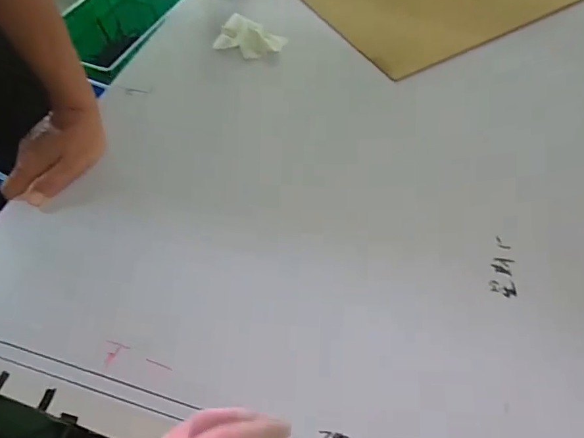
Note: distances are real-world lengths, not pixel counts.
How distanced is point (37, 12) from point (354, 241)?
45.8cm

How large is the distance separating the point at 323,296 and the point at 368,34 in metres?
0.54

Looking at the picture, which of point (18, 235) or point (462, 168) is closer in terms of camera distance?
point (18, 235)

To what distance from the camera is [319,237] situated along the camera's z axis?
597 mm

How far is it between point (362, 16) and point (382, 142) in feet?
1.18

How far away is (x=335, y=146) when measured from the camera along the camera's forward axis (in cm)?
61.3

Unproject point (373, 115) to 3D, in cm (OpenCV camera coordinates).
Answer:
(11.3, -14.4, 61.0)

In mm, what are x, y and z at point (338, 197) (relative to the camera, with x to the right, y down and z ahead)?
(64, -30, 608)

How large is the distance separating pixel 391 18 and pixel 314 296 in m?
0.56

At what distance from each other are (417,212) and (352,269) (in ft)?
0.38

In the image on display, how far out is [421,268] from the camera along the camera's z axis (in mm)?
573

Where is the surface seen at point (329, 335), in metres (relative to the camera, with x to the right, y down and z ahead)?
(0.048, 0.150, 0.564)

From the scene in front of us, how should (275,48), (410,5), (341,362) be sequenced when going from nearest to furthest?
(341,362)
(275,48)
(410,5)

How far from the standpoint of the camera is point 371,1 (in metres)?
0.82

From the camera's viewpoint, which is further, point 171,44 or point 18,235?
point 171,44

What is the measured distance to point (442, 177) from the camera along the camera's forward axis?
1.917ft

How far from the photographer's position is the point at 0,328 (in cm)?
47.2

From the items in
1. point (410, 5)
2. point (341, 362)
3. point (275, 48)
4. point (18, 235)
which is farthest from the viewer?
point (410, 5)

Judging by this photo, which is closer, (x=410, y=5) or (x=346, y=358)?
(x=346, y=358)

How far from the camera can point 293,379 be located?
53.8 cm

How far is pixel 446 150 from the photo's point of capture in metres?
0.58

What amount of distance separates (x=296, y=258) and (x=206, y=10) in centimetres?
45.7

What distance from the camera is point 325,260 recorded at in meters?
0.59
